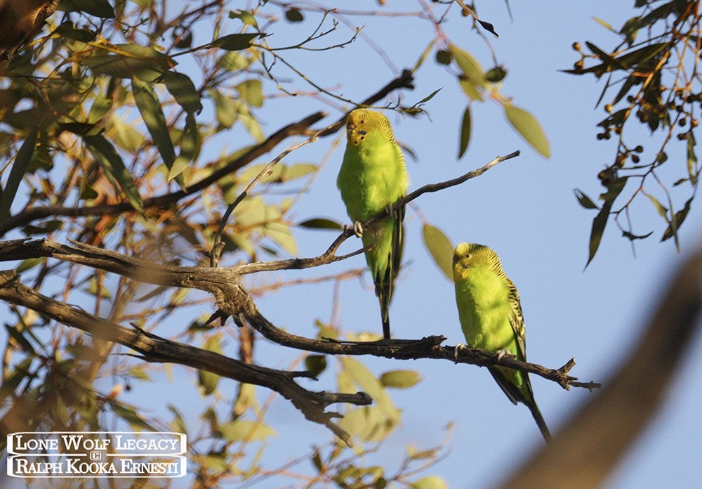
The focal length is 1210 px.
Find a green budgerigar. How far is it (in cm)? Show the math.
Location: (374, 195)
Edge pixels: (366, 109), (389, 336)
Apparent size = sqrt((389 - 366)^2 + (336 - 109)^2) = 228 px
Physical size: about 18.8 cm
Depth = focal length * physical size / apparent size = 1210 * 18.8 / 228 = 99.8 cm
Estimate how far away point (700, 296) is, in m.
0.394
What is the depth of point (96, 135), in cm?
77.5
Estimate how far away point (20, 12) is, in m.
0.652
